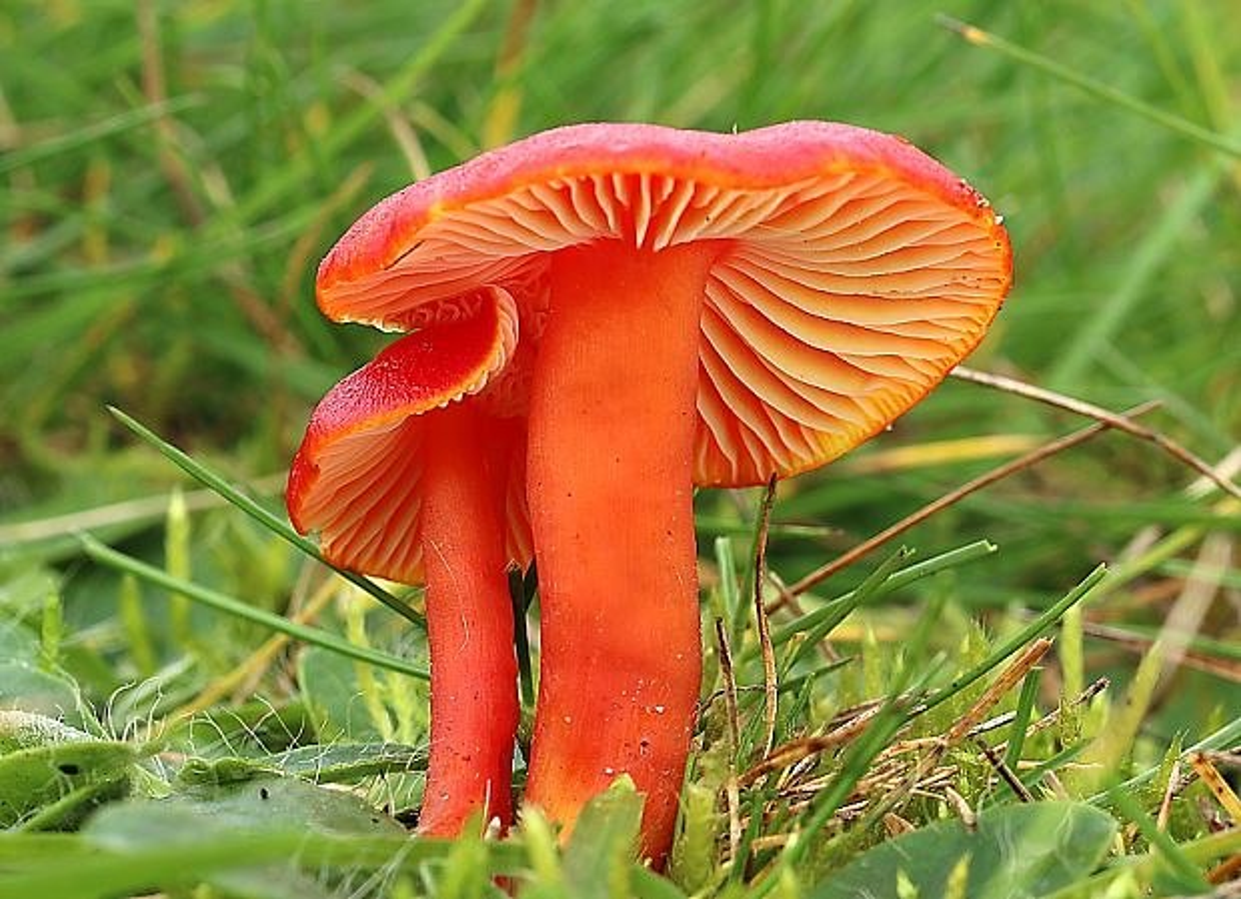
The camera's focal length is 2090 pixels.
**As seen in the photo, which lies farther from the camera: the red mushroom located at (679, 369) or the spot at pixel (541, 151)?**
The red mushroom located at (679, 369)

**What's the distance from my viewpoint to the mushroom stem located at (617, 529)?**
About 6.3 inches

**How far away from the viewer does the grass blade located at (249, 611) sit?**
About 6.4 inches

**Could you estimate how far the broad green leaf located at (237, 811) is from the camera?**
About 6.0 inches

**From where this photo was taken, how far away is the spot at pixel (449, 759)?**
About 6.3 inches

**Need depth of the spot at pixel (721, 291) from the camera.**
About 7.1 inches

**How far is the spot at pixel (493, 685) from where the picture was taken?**
About 6.4 inches

**Find the distance between the mushroom stem located at (617, 529) and the broad green leaf located at (237, 811).**
About 1.4 inches

